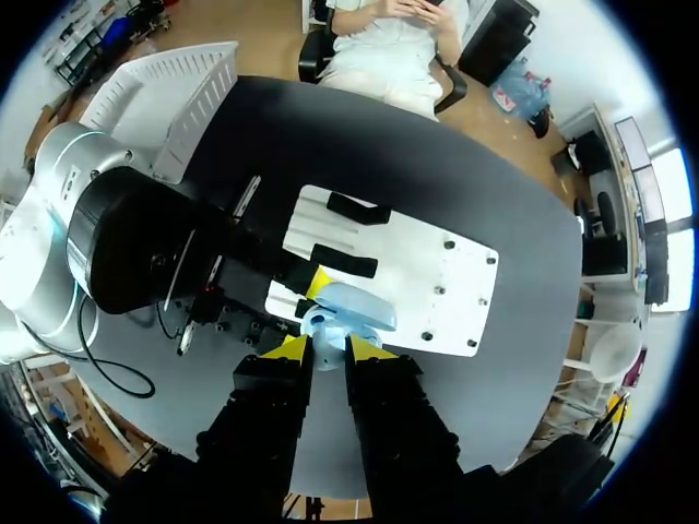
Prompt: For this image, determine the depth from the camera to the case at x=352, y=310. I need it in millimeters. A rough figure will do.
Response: roughly 119 mm

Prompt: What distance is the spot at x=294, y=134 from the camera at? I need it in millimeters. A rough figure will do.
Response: roughly 281 mm

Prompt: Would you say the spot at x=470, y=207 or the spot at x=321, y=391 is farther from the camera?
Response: the spot at x=470, y=207

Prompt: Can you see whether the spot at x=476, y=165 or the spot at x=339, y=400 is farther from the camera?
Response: the spot at x=476, y=165

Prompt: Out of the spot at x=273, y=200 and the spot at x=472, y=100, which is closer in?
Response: the spot at x=273, y=200

